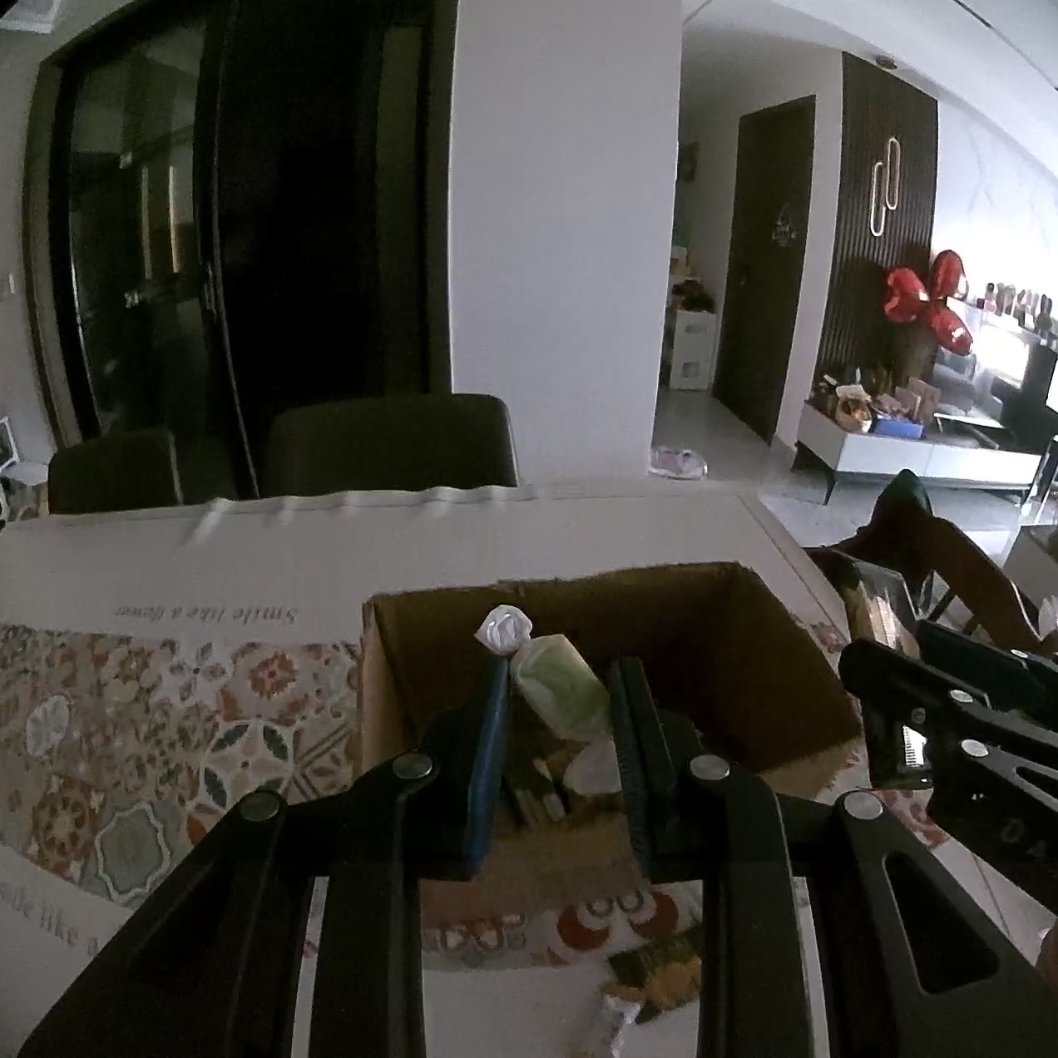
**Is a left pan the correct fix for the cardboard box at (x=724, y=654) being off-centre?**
No

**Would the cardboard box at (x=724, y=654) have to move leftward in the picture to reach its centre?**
Yes

